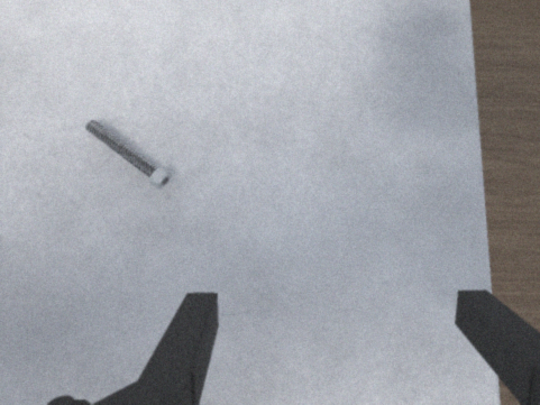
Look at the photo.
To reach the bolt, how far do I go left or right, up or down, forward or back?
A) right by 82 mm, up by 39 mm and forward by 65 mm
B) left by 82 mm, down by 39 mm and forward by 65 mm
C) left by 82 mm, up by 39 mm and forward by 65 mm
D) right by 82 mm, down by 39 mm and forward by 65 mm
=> C
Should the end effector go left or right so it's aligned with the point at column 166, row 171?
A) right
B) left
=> B
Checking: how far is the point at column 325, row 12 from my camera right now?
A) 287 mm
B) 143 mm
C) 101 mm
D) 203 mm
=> D
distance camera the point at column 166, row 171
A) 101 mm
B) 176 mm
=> B
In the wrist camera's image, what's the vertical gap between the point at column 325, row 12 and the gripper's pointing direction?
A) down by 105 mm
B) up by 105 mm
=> B
